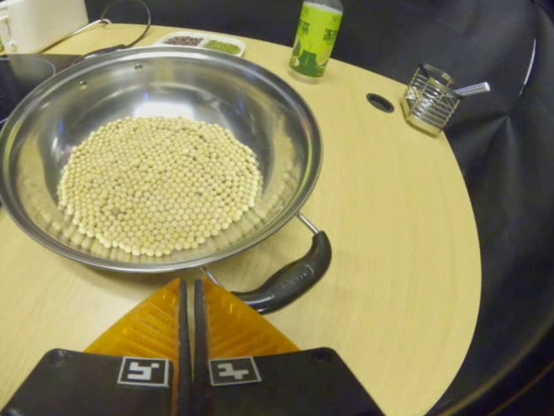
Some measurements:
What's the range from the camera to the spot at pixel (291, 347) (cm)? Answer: 10 centimetres, roughly.
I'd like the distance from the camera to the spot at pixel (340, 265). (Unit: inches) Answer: It's roughly 10 inches from the lens.
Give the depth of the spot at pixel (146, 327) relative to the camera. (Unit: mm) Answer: About 96 millimetres.
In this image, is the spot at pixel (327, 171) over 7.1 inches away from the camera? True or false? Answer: true
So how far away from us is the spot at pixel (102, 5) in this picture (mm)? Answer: 447 millimetres from the camera.
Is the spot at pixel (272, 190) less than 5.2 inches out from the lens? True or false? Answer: false
